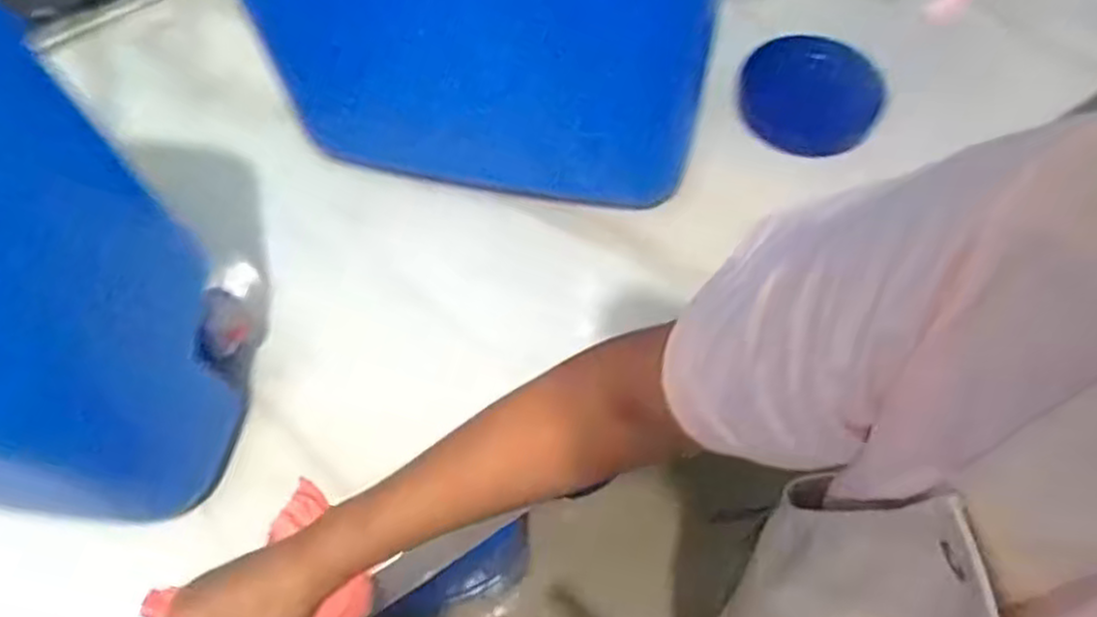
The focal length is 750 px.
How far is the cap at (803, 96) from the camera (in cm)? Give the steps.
Endpoints: (737, 96), (886, 96)
True span ≈ 12.4 cm
Apparent span = 886 - 737 = 149 px
Depth = focal length × true span / apparent span = 750 × 12.4 / 149 = 62.4 cm
